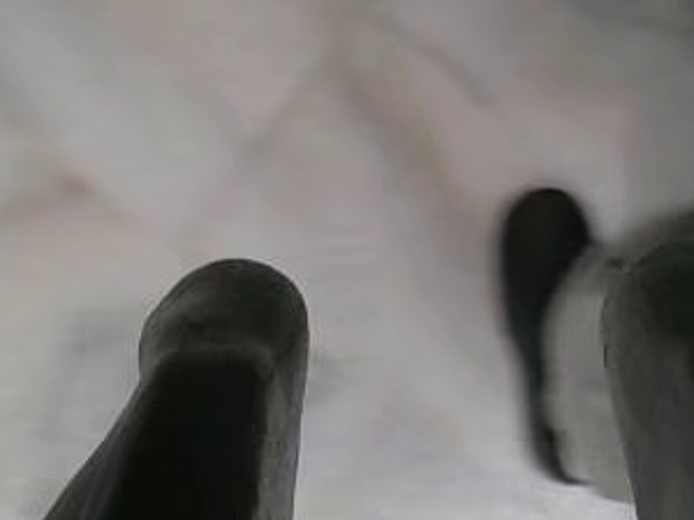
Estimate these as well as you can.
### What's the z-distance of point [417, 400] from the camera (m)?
0.599 m.

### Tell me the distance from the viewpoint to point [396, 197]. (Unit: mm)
588 mm.

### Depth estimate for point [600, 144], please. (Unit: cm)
57.9 cm.

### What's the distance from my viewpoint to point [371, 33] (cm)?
57.8 cm.

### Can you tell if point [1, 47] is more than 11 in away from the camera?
Yes.

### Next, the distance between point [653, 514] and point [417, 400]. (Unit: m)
0.514 m.

